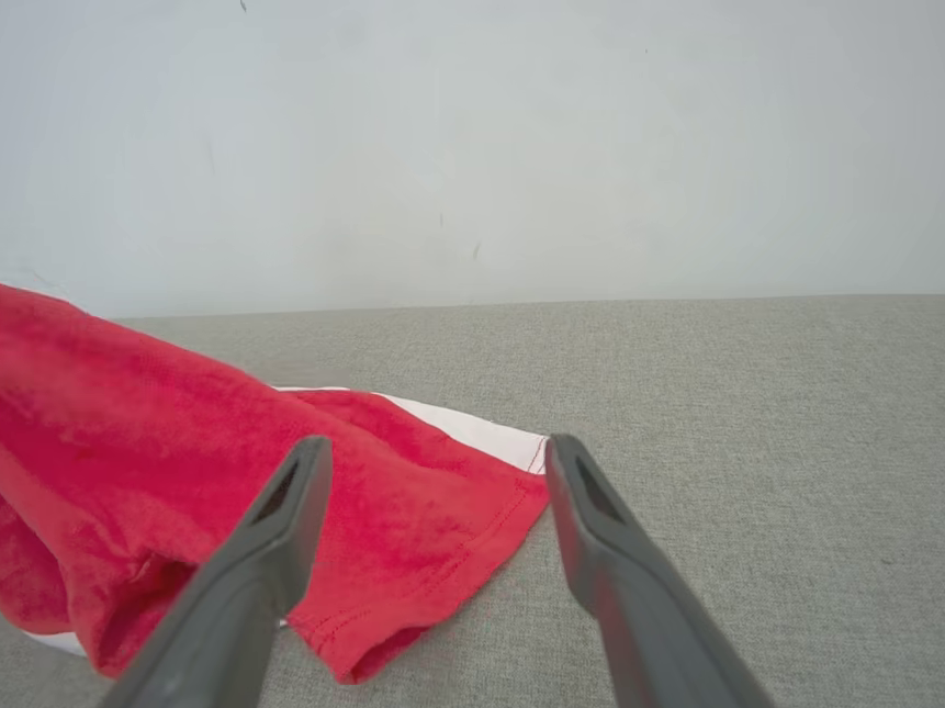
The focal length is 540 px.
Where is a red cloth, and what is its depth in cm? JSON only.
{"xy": [87, 446], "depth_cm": 22.2}
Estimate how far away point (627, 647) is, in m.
0.07
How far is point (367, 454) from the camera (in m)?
0.24
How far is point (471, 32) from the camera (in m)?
0.45
